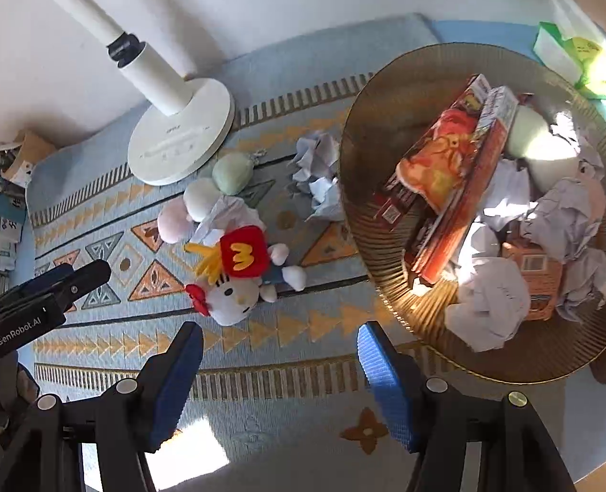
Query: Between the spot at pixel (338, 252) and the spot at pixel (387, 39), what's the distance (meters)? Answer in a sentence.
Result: The vector from the spot at pixel (338, 252) to the spot at pixel (387, 39) has a length of 0.273 m.
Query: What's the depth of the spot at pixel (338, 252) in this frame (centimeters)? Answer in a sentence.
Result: The depth of the spot at pixel (338, 252) is 24.5 cm.
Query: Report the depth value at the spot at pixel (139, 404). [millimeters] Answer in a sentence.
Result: The depth of the spot at pixel (139, 404) is 67 mm.
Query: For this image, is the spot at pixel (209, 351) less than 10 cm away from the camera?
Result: no
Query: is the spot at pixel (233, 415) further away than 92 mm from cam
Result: yes
